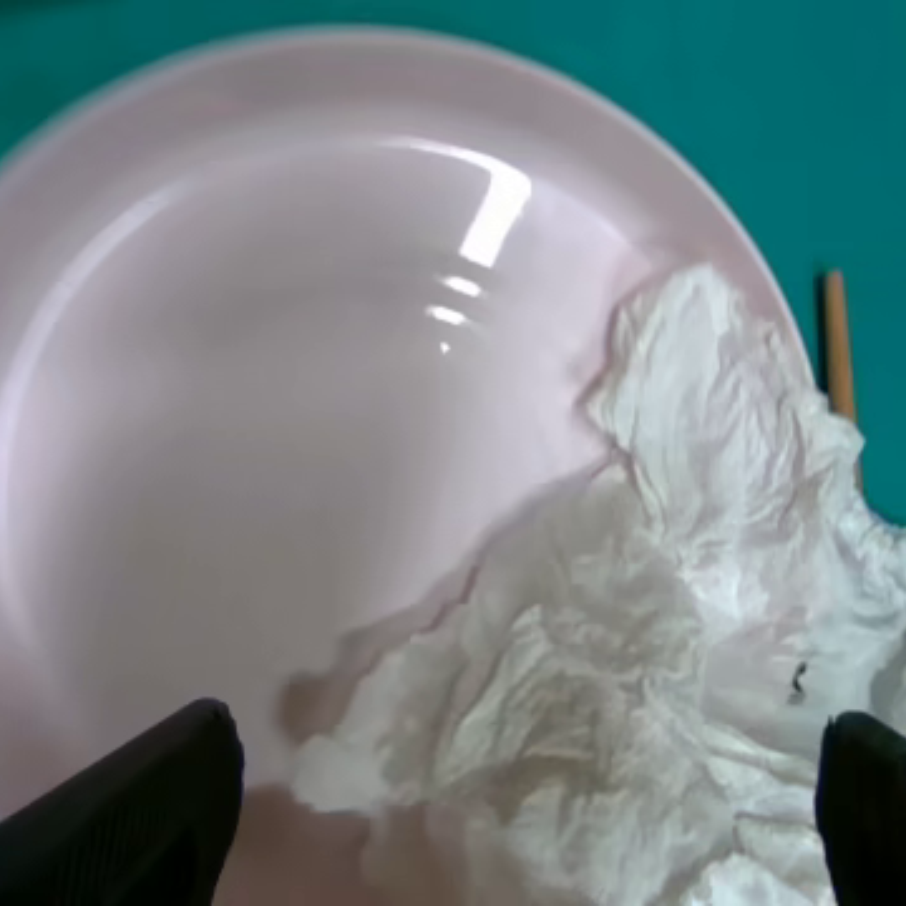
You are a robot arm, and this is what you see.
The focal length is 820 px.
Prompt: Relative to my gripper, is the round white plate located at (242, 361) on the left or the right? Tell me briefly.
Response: Left, no doubt.

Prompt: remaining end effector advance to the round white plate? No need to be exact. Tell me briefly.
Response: It's 90 millimetres.

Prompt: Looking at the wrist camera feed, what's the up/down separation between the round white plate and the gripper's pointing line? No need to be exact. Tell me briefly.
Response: 15 millimetres up in the wrist view.

